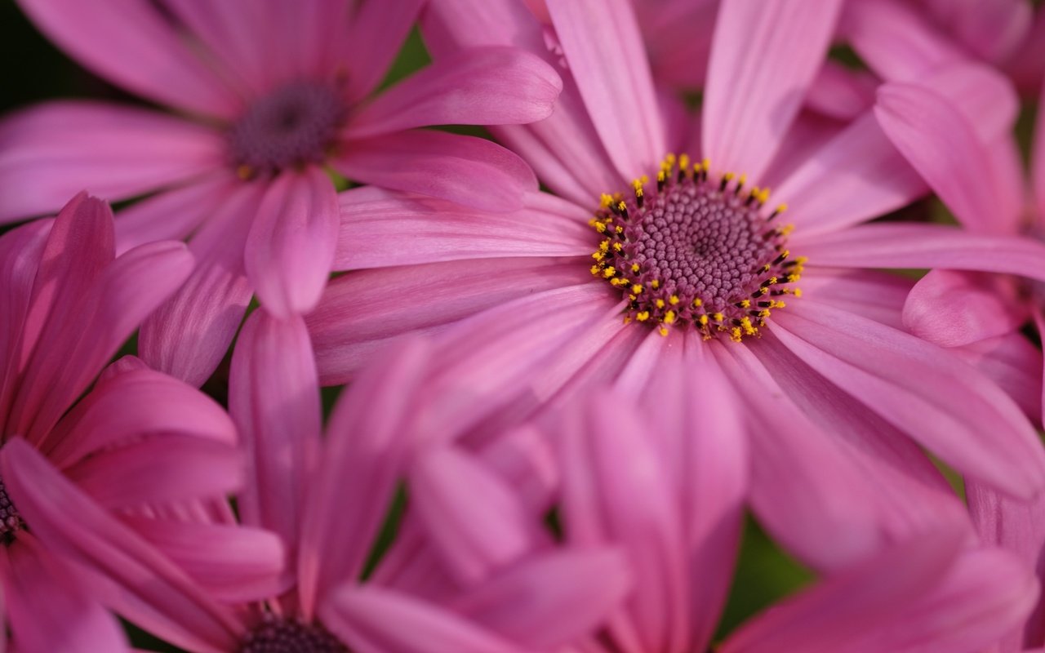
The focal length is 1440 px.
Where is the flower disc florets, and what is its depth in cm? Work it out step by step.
Pixel: (695, 253)
Edges: (594, 217), (799, 290)
Size in pixels = sqrt((799 - 594)^2 + (290 - 217)^2) = 218 px
Actual size ≈ 1.5 cm
Depth = focal length * actual size / size in pixels = 1440 * 1.5 / 218 = 9.9 cm
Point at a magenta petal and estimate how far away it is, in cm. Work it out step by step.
Pixel: (358, 473)
Edges: (306, 615), (409, 340)
Size in pixels = sqrt((409 - 306)^2 + (615 - 340)^2) = 294 px
Actual size ≈ 1.6 cm
Depth = focal length * actual size / size in pixels = 1440 * 1.6 / 294 = 7.8 cm
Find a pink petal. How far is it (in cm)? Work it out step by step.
Pixel: (420, 304)
Edges: (312, 335), (575, 260)
Size in pixels = sqrt((575 - 312)^2 + (335 - 260)^2) = 273 px
Actual size ≈ 1.8 cm
Depth = focal length * actual size / size in pixels = 1440 * 1.8 / 273 = 9.5 cm
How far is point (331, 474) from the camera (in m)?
0.082
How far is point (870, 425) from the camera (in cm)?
9.3
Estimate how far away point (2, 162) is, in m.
0.107
